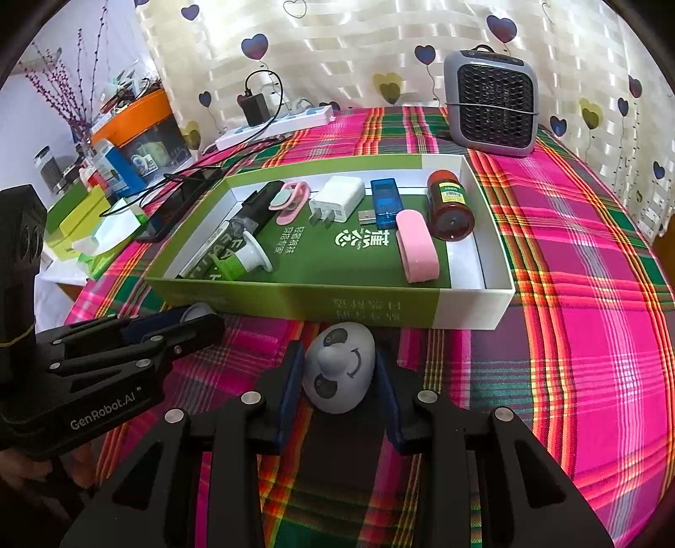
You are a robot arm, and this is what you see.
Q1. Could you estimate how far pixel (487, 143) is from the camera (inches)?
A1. It's roughly 9.2 inches from the lens.

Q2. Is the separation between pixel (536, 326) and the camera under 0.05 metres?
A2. no

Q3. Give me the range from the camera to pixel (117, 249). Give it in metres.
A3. Somewhere near 0.273 metres.

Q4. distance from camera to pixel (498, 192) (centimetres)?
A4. Looks like 19.6 centimetres.

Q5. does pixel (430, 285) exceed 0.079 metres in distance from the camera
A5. yes

